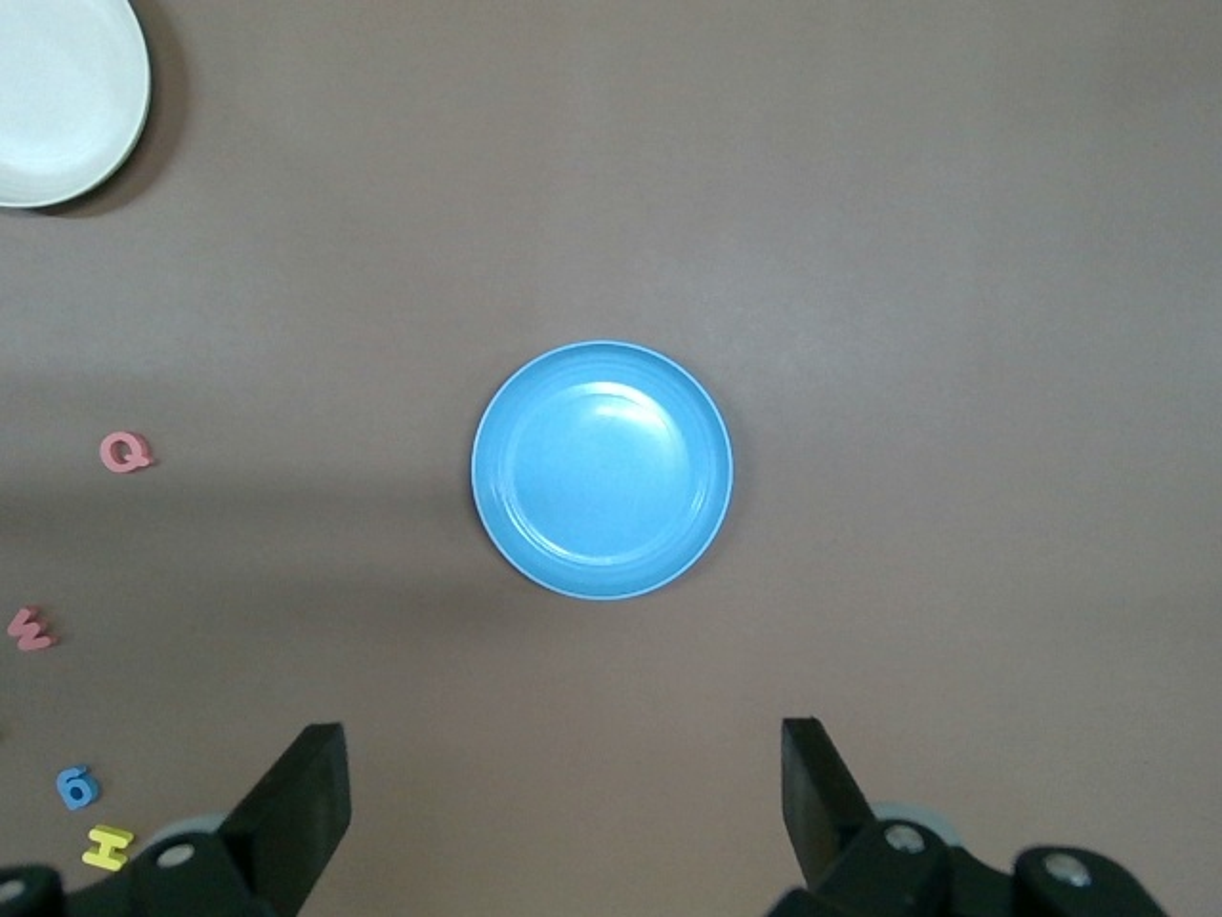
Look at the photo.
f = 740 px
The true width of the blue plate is 19.7cm.
